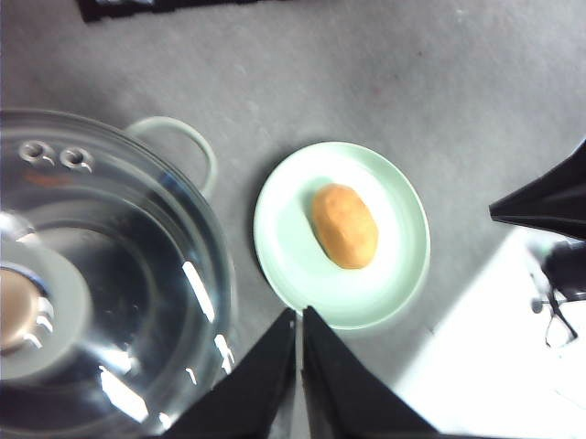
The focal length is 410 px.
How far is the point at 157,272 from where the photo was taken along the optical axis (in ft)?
1.200

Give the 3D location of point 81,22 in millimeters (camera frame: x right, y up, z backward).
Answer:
(-229, 203, -430)

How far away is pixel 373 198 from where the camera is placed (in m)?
0.495

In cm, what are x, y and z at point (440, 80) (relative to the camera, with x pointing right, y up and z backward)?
(18.3, 18.8, -56.4)

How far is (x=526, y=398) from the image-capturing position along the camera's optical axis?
0.499m

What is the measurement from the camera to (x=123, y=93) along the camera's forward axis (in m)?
0.431

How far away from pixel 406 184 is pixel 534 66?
0.314 meters

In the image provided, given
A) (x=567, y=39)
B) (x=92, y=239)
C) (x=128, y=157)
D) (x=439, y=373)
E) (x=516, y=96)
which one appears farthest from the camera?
(x=567, y=39)

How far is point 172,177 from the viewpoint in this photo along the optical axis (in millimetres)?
292

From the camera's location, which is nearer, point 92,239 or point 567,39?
point 92,239

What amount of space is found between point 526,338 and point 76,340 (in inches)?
19.68

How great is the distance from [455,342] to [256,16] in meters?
0.450

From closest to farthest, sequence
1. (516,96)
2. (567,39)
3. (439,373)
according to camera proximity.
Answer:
1. (439,373)
2. (516,96)
3. (567,39)

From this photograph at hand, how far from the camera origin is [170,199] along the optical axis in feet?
0.984

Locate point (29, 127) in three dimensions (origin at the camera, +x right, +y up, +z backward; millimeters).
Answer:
(-173, 57, -262)

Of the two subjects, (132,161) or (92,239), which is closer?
(132,161)

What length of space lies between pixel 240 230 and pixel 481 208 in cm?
31.5

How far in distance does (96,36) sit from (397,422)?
0.484 meters

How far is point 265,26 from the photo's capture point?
496 millimetres

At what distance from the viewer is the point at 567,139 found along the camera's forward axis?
2.008 feet

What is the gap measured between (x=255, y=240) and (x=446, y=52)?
1.251 ft

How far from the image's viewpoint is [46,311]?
8.03 inches

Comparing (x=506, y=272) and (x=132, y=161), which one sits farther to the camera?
(x=506, y=272)
